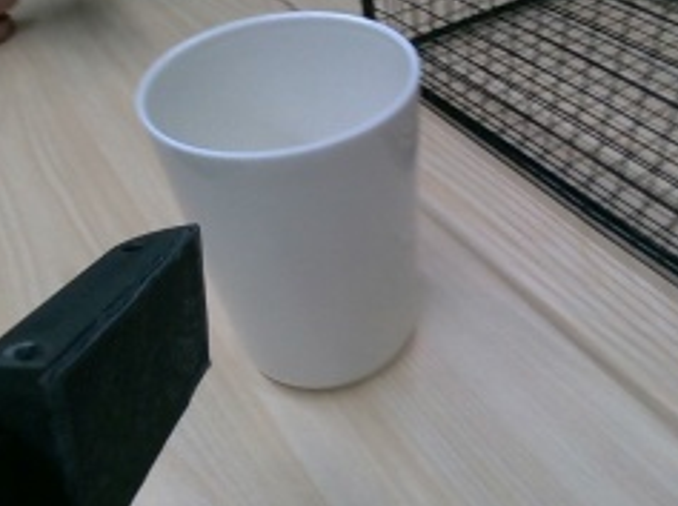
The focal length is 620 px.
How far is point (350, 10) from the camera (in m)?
0.427
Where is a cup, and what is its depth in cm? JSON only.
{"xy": [287, 190], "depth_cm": 14.3}
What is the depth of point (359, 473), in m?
0.187
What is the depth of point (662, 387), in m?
0.206
